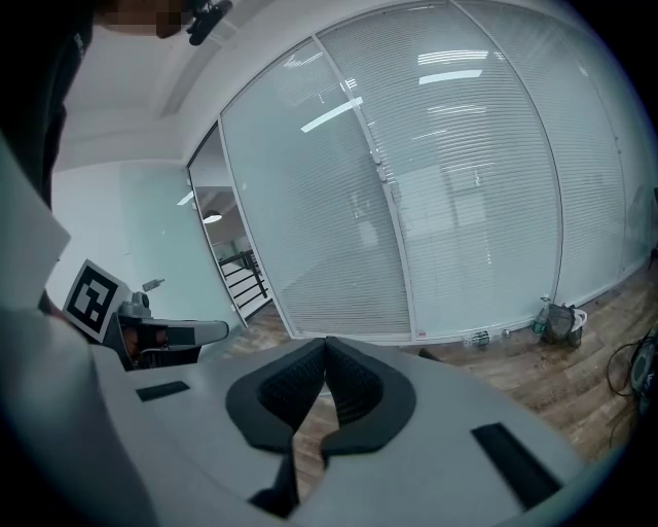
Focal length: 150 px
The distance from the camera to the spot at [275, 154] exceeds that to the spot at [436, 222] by 0.227 m.
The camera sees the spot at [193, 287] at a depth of 1.471 m.
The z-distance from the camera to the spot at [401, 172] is 0.676 m.
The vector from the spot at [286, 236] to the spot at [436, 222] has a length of 0.940 m.
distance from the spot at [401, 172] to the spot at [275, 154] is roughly 0.815 m
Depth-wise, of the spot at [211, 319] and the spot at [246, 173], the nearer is the spot at [246, 173].
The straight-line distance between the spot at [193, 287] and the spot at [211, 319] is 0.442 m.
